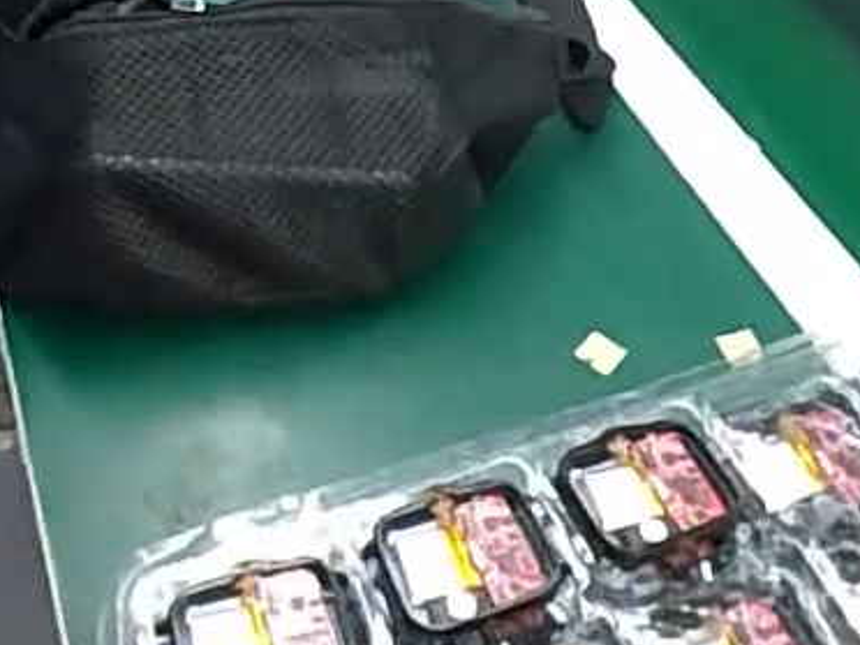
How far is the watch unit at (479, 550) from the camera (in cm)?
34.4
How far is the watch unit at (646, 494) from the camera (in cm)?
36.0
